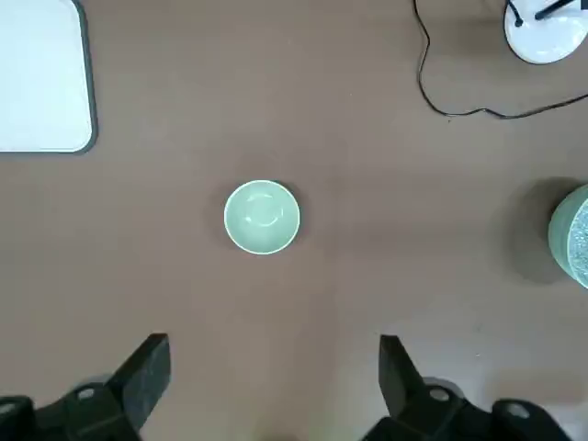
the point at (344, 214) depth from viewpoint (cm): 62.5
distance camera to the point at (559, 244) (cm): 58.4
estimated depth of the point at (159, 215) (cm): 61.3
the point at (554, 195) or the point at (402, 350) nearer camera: point at (402, 350)
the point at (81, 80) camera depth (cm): 56.0
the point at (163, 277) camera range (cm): 63.5
